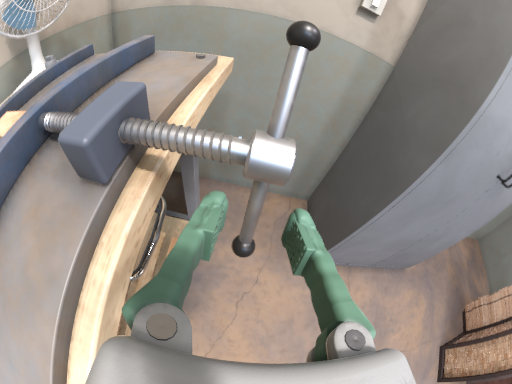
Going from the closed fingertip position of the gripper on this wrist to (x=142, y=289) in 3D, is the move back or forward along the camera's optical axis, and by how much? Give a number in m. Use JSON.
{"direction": "back", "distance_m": 0.080}

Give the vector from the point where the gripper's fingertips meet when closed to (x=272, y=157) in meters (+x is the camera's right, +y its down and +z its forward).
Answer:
(0.010, -0.040, -0.018)

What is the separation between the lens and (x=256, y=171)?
0.121 m

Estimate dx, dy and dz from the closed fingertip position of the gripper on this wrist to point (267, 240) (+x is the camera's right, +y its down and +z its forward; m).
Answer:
(0.066, 0.260, 0.980)

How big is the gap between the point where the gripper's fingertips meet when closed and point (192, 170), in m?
0.463

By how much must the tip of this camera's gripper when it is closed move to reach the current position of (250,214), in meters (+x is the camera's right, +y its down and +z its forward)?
(-0.004, -0.002, 0.016)

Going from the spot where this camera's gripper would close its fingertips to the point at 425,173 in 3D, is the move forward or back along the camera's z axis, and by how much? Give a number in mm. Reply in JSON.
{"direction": "forward", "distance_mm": 279}

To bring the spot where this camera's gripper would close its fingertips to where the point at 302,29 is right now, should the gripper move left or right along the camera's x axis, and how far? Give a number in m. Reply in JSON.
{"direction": "right", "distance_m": 0.026}

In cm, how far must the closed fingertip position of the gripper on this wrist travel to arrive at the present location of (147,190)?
9.4

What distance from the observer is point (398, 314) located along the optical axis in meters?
0.945

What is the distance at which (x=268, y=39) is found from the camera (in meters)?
0.577

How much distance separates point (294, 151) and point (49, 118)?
0.223 m

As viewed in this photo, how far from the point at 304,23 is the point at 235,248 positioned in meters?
0.173

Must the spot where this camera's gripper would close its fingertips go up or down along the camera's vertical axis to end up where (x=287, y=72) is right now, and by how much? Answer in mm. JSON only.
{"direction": "up", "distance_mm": 90}

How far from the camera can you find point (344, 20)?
1.528 ft

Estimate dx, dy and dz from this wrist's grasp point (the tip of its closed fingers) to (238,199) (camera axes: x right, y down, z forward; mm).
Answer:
(-110, 28, 1100)

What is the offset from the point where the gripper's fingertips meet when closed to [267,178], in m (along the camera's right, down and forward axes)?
(0.007, -0.028, -0.010)

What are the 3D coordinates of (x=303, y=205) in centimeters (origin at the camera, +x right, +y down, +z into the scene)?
(32.2, 9.2, 131.5)

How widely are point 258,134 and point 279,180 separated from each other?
1.25 inches

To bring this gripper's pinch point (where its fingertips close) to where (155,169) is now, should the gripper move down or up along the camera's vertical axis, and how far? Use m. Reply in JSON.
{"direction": "up", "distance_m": 0.039}
